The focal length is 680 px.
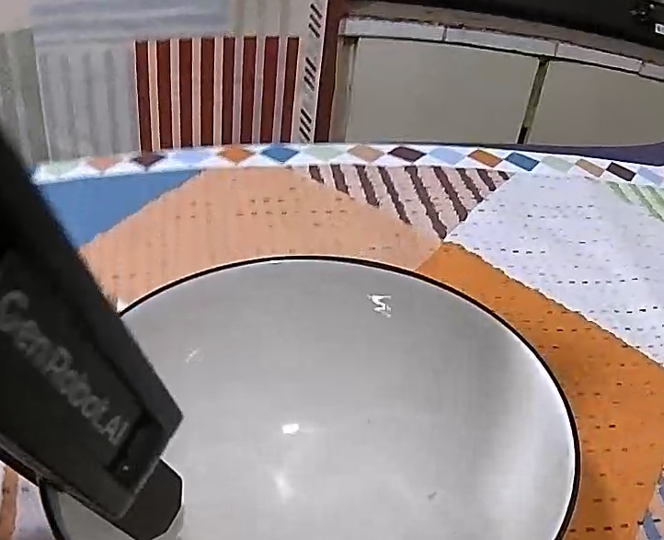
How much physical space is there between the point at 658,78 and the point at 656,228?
3.162ft

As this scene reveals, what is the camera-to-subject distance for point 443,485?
0.146 metres

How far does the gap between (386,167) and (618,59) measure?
3.137 feet

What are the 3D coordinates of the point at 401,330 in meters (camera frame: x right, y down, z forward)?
(0.017, 0.015, 0.166)

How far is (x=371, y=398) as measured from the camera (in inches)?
6.45

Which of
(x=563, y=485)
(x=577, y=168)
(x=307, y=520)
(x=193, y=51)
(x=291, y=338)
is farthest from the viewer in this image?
(x=193, y=51)

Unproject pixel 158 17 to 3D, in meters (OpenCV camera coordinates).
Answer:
(-0.248, -0.389, 0.956)

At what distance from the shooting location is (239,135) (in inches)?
43.63

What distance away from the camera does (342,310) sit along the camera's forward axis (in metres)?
0.172

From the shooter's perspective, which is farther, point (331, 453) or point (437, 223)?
point (437, 223)

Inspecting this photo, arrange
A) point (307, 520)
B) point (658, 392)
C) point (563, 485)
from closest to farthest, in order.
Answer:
point (563, 485) → point (307, 520) → point (658, 392)

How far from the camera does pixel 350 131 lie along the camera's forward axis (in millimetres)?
1142

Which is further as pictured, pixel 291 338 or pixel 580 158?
pixel 580 158

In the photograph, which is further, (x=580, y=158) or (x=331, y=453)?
(x=580, y=158)

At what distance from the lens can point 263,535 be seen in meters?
0.150

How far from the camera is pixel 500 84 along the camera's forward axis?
1124mm

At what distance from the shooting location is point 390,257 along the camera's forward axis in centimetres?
29.3

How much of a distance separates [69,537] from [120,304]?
0.493 ft

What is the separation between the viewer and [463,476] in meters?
0.144

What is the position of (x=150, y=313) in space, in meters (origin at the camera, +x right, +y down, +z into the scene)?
(-0.044, 0.010, 0.162)

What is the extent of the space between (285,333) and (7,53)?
0.965 meters

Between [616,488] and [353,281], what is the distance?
0.391 feet
